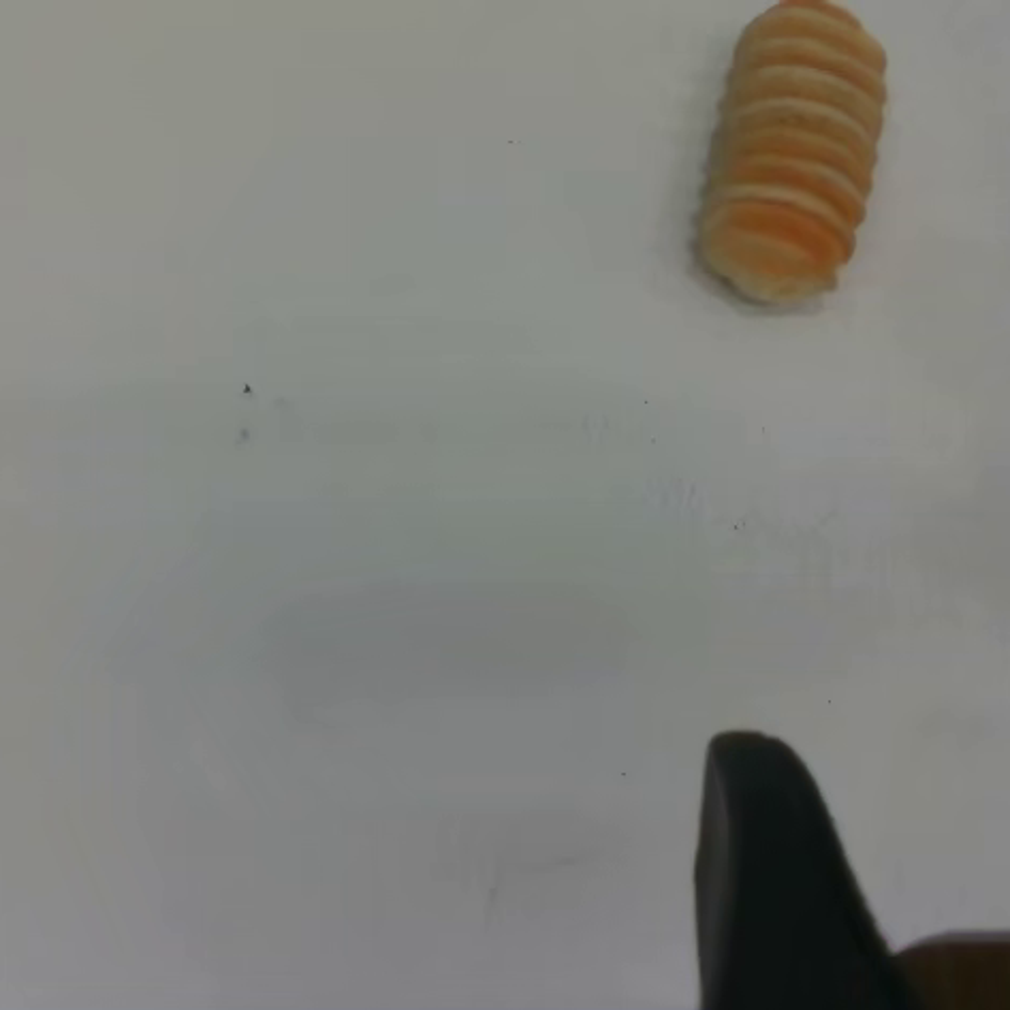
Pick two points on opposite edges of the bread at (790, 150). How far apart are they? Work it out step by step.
Real span ≈ 6.3 cm
Opposite edges: (715, 137), (872, 166)
Span in pixels = √((872 - 715)² + (166 - 137)²) = 160 px
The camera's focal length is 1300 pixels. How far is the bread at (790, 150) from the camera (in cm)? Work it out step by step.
Depth = focal length · real span / span in pixels = 1300 · 6.3 / 160 = 51.2 cm
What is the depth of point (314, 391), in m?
0.503
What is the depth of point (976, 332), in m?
0.517
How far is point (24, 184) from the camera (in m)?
0.547
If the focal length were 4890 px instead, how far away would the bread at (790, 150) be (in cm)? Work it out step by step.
Depth = focal length · real span / span in pixels = 4890 · 6.3 / 160 = 192.5 cm
